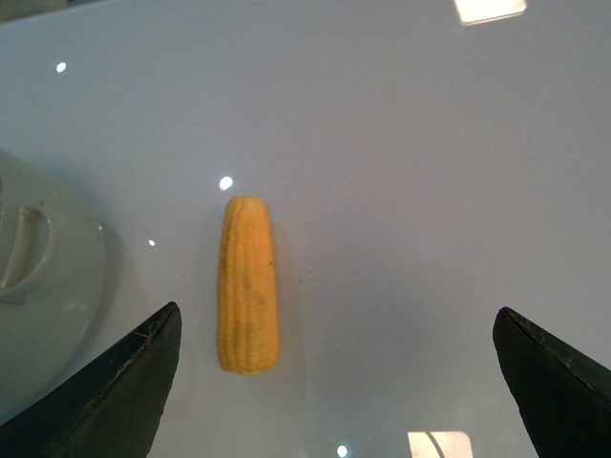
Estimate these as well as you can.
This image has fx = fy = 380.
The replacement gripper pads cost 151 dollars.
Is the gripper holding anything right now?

No, nothing

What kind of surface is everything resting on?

Things are resting on a smooth, plain grey surface.

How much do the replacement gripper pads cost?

151 dollars

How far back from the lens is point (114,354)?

77 mm

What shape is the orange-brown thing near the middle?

Long, narrow bar

